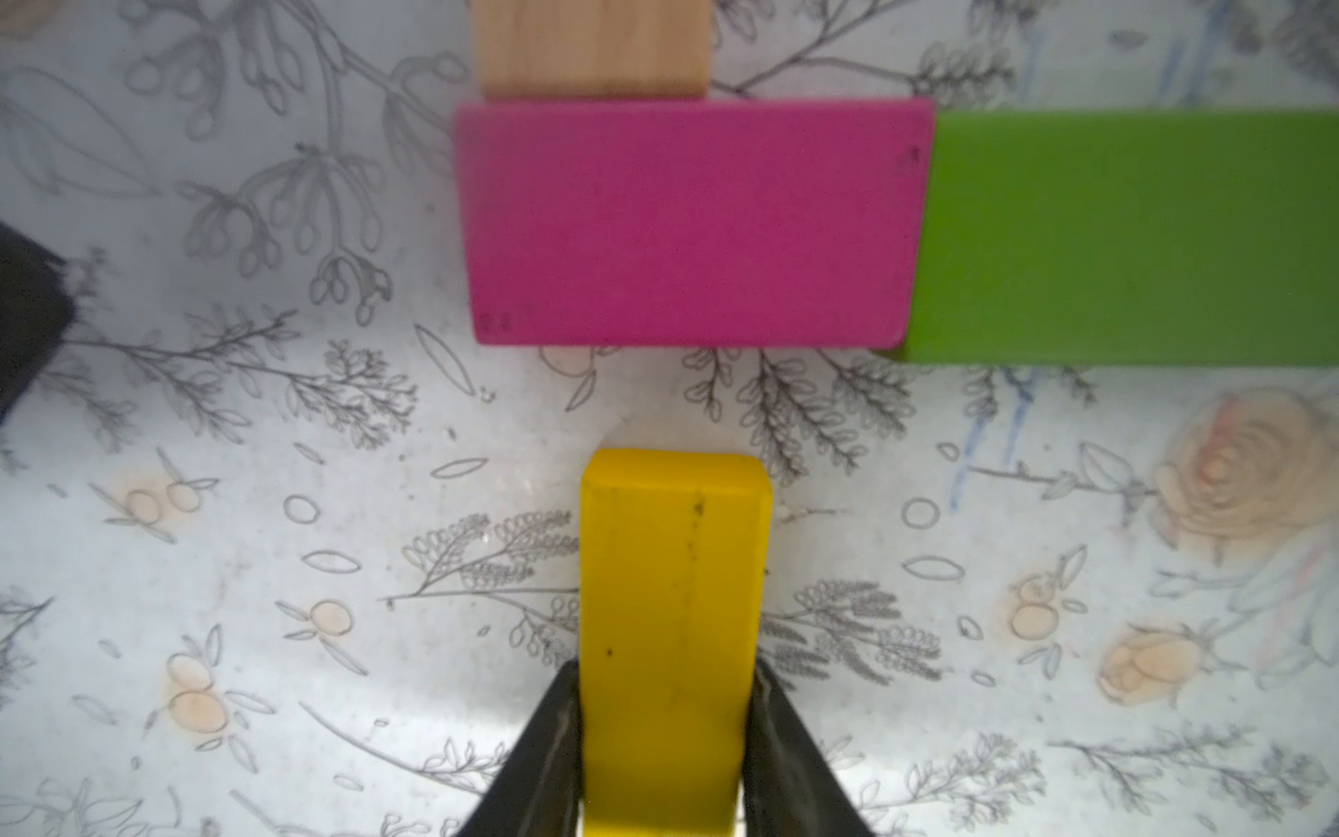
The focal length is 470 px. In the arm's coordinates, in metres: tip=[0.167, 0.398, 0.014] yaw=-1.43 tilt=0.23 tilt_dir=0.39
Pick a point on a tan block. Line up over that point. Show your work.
Tan block: pixel (591, 46)
Going straight down, the gripper lands at: (666, 685)
Offset right in the image ≈ -0.008 m
Offset up in the image ≈ 0.099 m
Image right, in the arm's axes = (cos(yaw), sin(yaw)) = (cos(-1.43), sin(-1.43)) = (0.140, -0.990)
Image up, in the arm's axes = (-sin(yaw), cos(yaw)) = (0.990, 0.140)
Move = offset right · image right + offset up · image up = -0.008 · (0.140, -0.990) + 0.099 · (0.990, 0.140) = (0.097, 0.022) m
Goal = tip + move = (0.167, 0.398) + (0.097, 0.022) = (0.264, 0.420) m
Distance to move = √(0.097² + 0.022²) = 0.099 m
Lined up before the move (within 0.02 m)? 0.099 ≥ 0.02, so no
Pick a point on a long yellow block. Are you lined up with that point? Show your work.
Long yellow block: pixel (674, 616)
Going straight down, the gripper lands at: (666, 685)
Offset right in the image ≈ 0.002 m
Offset up in the image ≈ 0.023 m
Image right, in the arm's axes = (cos(yaw), sin(yaw)) = (cos(-1.43), sin(-1.43)) = (0.140, -0.990)
Image up, in the arm's axes = (-sin(yaw), cos(yaw)) = (0.990, 0.140)
Move = offset right · image right + offset up · image up = 0.002 · (0.140, -0.990) + 0.023 · (0.990, 0.140) = (0.023, 0.001) m
Goal = tip + move = (0.167, 0.398) + (0.023, 0.001) = (0.190, 0.399) m
Distance to move = √(0.023² + 0.001²) = 0.023 m
Lined up (within 0.02 m)? 0.023 ≥ 0.02, so no
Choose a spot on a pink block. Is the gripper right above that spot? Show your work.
Pink block: pixel (692, 222)
Going straight down, the gripper lands at: (666, 685)
Offset right in the image ≈ 0.004 m
Offset up in the image ≈ 0.080 m
Image right, in the arm's axes = (cos(yaw), sin(yaw)) = (cos(-1.43), sin(-1.43)) = (0.140, -0.990)
Image up, in the arm's axes = (-sin(yaw), cos(yaw)) = (0.990, 0.140)
Move = offset right · image right + offset up · image up = 0.004 · (0.140, -0.990) + 0.080 · (0.990, 0.140) = (0.080, 0.007) m
Goal = tip + move = (0.167, 0.398) + (0.080, 0.007) = (0.247, 0.405) m
Distance to move = √(0.080² + 0.007²) = 0.080 m
Lined up (within 0.02 m)? 0.080 ≥ 0.02, so no
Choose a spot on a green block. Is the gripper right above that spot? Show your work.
Green block: pixel (1130, 236)
Going straight down, the gripper lands at: (666, 685)
Offset right in the image ≈ 0.061 m
Offset up in the image ≈ 0.079 m
Image right, in the arm's axes = (cos(yaw), sin(yaw)) = (cos(-1.43), sin(-1.43)) = (0.140, -0.990)
Image up, in the arm's axes = (-sin(yaw), cos(yaw)) = (0.990, 0.140)
Move = offset right · image right + offset up · image up = 0.061 · (0.140, -0.990) + 0.079 · (0.990, 0.140) = (0.087, -0.049) m
Goal = tip + move = (0.167, 0.398) + (0.087, -0.049) = (0.254, 0.349) m
Distance to move = √(0.087² + (-0.049)²) = 0.100 m
Lined up (within 0.02 m)? 0.100 ≥ 0.02, so no
